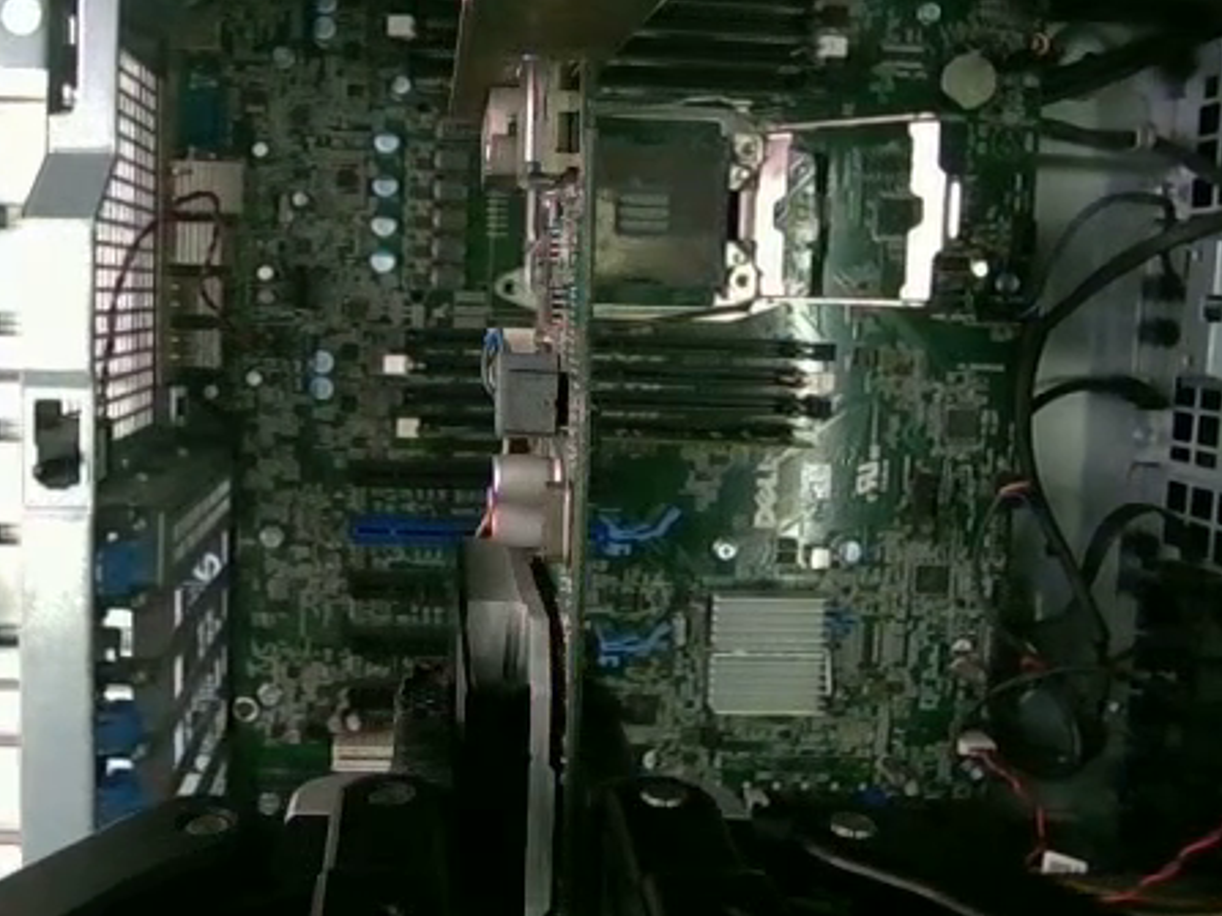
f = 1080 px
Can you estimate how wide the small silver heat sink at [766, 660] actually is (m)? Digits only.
0.043
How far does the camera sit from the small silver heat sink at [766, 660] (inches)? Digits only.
15.4
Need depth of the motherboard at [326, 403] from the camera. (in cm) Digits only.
38.5
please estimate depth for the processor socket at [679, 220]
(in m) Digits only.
0.381
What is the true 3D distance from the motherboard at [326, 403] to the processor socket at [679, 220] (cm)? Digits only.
14.1
